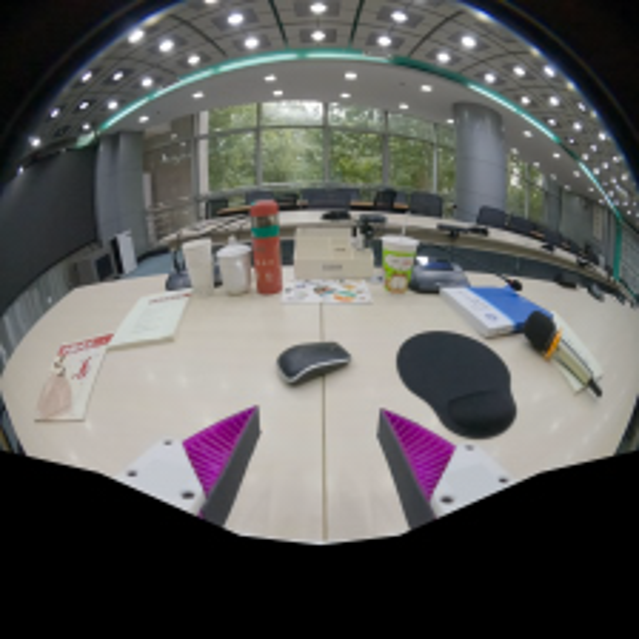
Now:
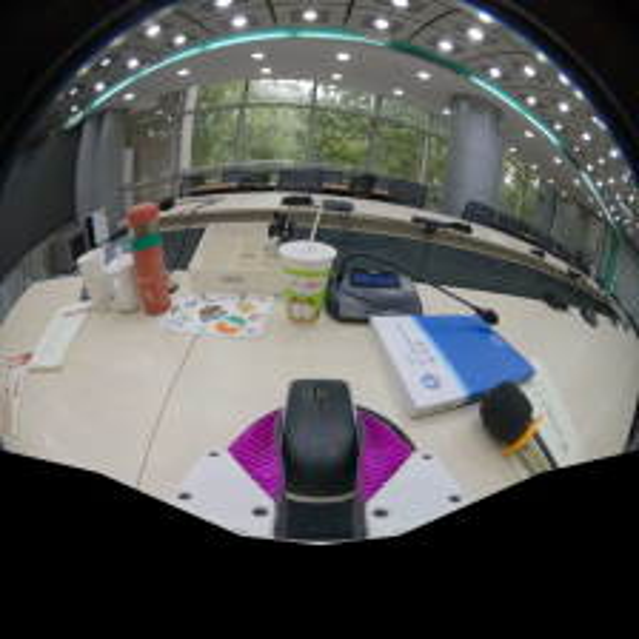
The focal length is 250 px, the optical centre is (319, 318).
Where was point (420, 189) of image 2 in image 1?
[437, 199]
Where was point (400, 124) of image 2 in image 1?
[406, 136]
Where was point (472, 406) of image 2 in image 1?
[518, 334]
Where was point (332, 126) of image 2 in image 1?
[340, 144]
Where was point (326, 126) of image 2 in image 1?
[335, 145]
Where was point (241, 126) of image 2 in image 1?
[259, 149]
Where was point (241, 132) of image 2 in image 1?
[258, 155]
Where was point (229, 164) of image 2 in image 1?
[248, 186]
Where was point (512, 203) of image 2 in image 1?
[520, 204]
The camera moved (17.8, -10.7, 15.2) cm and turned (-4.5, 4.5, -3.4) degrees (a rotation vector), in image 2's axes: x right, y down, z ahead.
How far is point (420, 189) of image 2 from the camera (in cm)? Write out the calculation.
Match in image 1: (437, 199)
Lens distortion: too large to triangulate
Estimated depth ≈ 260.9 cm
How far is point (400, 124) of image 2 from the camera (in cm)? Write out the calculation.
Match in image 1: (406, 136)
Lens distortion: too large to triangulate
Estimated depth ≈ 390.1 cm
